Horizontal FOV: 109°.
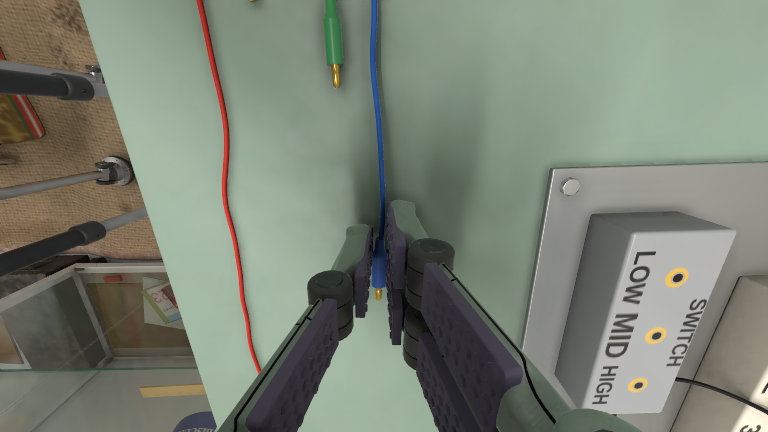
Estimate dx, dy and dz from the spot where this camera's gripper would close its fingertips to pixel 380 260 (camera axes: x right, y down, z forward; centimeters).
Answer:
(0.0, 0.4, 1.1)

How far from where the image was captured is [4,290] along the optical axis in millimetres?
907

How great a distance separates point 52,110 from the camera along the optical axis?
2.821ft

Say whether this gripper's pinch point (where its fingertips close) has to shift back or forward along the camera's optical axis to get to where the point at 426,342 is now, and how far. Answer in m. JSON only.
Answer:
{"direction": "back", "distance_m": 0.042}

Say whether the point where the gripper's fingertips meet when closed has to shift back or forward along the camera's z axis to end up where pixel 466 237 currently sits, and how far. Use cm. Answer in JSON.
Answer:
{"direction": "forward", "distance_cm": 3.9}

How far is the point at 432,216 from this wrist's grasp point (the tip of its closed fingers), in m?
0.049

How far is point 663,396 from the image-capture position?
166 mm

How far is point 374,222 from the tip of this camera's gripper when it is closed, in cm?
3.8

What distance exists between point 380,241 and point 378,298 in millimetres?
34

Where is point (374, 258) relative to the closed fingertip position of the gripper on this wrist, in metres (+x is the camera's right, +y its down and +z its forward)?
(-0.003, 0.003, 0.011)

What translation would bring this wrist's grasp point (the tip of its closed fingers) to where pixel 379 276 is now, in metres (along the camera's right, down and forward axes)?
(0.000, 0.012, 0.014)

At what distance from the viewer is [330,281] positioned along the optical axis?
0.092 m

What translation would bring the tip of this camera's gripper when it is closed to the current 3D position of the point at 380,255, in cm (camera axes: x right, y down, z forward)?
(0.0, 0.1, 1.0)

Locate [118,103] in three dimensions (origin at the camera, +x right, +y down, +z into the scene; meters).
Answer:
(-0.134, -0.057, 0.141)

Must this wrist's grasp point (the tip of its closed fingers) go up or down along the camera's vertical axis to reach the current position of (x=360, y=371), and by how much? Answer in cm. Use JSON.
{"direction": "down", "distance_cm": 9.4}

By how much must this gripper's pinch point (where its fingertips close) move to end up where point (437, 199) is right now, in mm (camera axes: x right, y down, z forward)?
(33, -28, 31)

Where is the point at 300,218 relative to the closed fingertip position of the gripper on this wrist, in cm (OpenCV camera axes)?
(-4.7, -1.7, 3.4)

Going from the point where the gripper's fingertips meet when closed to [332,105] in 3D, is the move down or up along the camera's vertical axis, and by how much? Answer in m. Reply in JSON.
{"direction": "up", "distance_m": 0.075}
